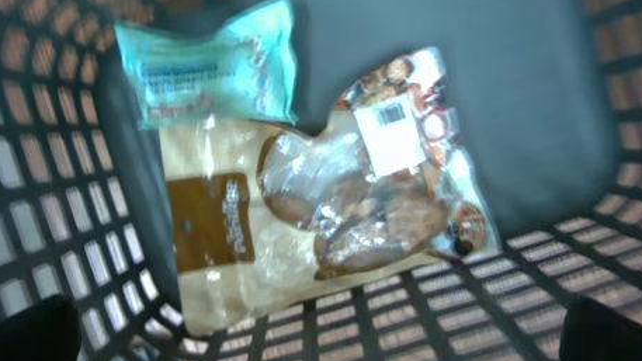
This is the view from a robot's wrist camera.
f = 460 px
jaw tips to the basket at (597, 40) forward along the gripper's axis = 256 mm.
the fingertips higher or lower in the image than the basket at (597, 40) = Lower.
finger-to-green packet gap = 246 mm.
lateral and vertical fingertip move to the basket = Right: 201 mm, up: 8 mm.
